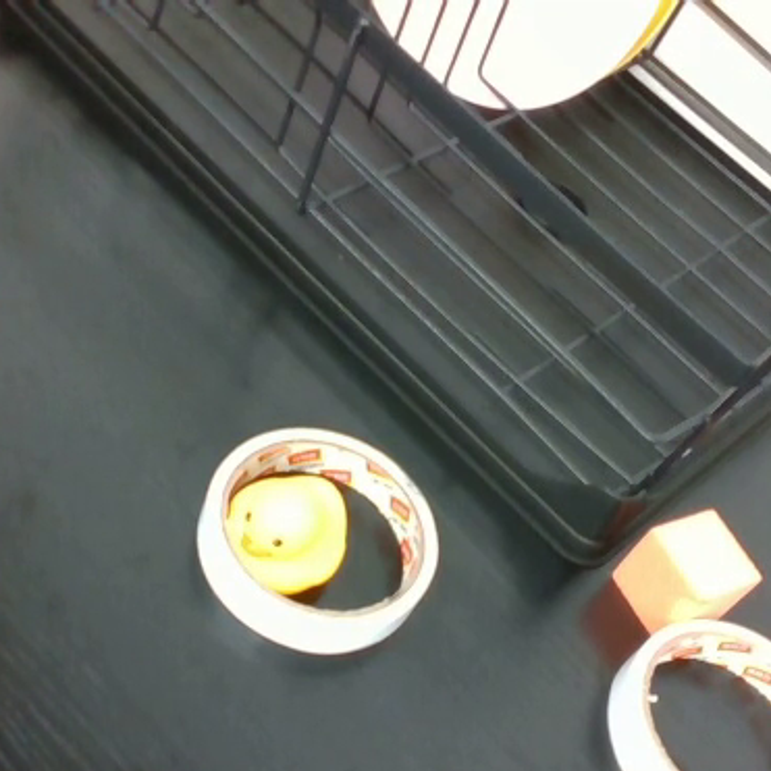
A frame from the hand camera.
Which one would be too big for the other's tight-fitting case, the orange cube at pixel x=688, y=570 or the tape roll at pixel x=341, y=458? The tape roll.
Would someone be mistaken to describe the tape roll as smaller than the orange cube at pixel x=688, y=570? Yes.
